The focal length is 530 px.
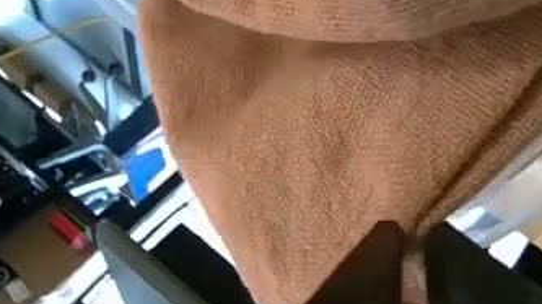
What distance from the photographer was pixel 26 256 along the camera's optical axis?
1753 millimetres

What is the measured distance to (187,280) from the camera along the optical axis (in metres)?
0.462

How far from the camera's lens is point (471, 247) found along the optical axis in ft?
0.281

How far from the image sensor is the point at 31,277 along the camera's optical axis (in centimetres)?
173.1

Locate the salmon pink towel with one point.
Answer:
(365,72)

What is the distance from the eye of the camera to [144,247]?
48.7 centimetres

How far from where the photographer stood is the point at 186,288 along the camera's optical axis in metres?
0.457

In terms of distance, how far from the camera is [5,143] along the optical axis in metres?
1.859

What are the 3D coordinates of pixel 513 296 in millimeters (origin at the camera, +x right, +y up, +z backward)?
(33, -20, -67)

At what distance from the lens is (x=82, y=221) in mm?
1836

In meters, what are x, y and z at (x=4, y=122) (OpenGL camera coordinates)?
(-0.920, 0.102, -2.045)
